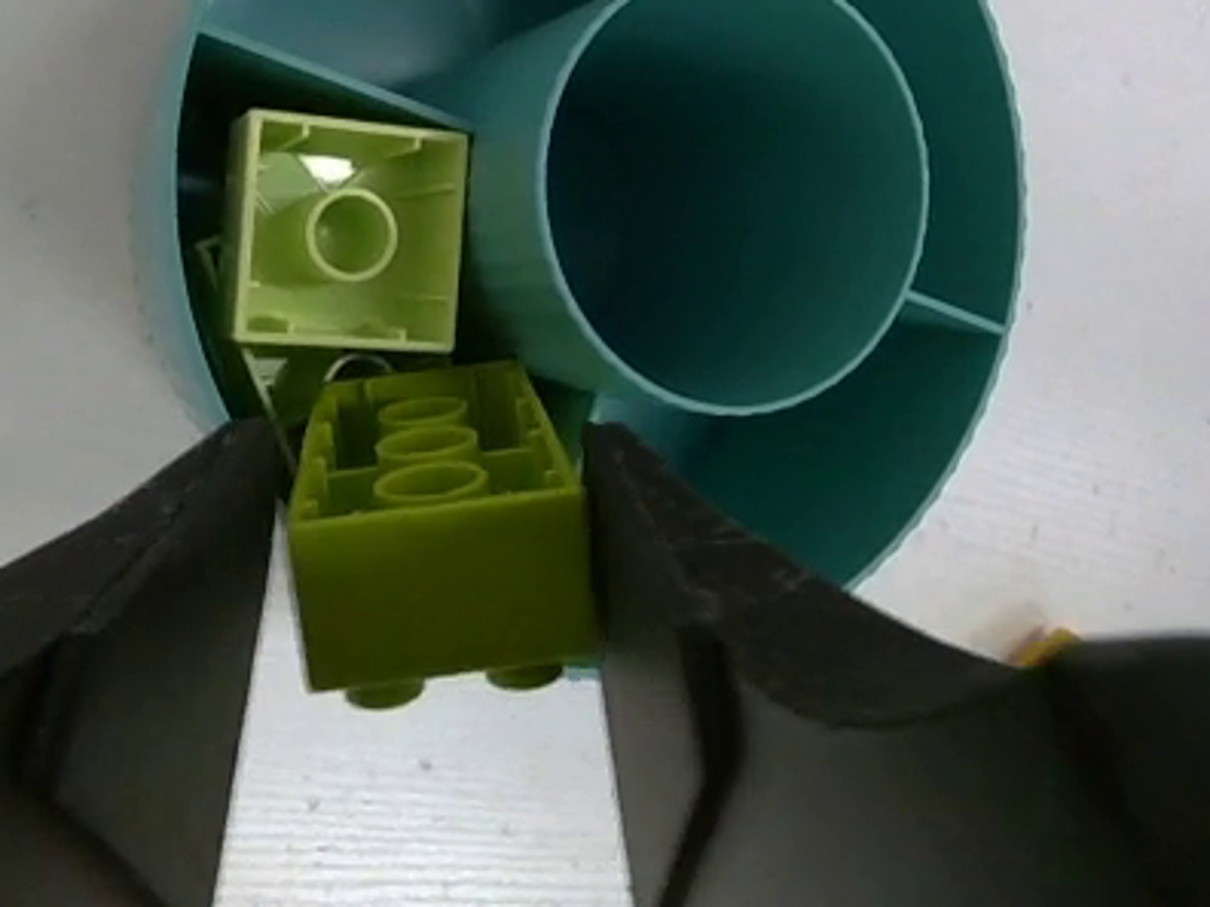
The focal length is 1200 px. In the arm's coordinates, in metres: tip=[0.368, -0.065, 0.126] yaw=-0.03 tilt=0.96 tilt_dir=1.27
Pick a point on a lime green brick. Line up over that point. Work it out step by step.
Lime green brick: at (435, 520)
Spot straight below the gripper: (420, 446)
Offset right in the image ≈ -0.007 m
Offset up in the image ≈ -0.005 m
Image right, in the arm's axes = (cos(yaw), sin(yaw)) = (cos(-0.03), sin(-0.03)) = (1.000, -0.030)
Image up, in the arm's axes = (-sin(yaw), cos(yaw)) = (0.030, 1.000)
Move = offset right * image right + offset up * image up = -0.007 * (1.000, -0.030) + (-0.005) * (0.030, 1.000) = (-0.007, -0.005) m
Target = tip + move = (0.368, -0.065) + (-0.007, -0.005) = (0.361, -0.070) m
Length of the move = sqrt((-0.007)^2 + (-0.005)^2) = 0.009 m
Lined up to begin with (within 0.02 m)? 0.009 < 0.02, so yes
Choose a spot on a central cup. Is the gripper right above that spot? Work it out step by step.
Central cup: at (734, 178)
Spot straight below the gripper: (420, 446)
Offset right in the image ≈ 0.070 m
Offset up in the image ≈ 0.040 m
Image right, in the arm's axes = (cos(yaw), sin(yaw)) = (cos(-0.03), sin(-0.03)) = (1.000, -0.030)
Image up, in the arm's axes = (-sin(yaw), cos(yaw)) = (0.030, 1.000)
Move = offset right * image right + offset up * image up = 0.070 * (1.000, -0.030) + 0.040 * (0.030, 1.000) = (0.071, 0.038) m
Target = tip + move = (0.368, -0.065) + (0.071, 0.038) = (0.439, -0.027) m
Length of the move = sqrt(0.071^2 + 0.038^2) = 0.081 m
Lined up (within 0.02 m)? 0.081 >= 0.02, so no
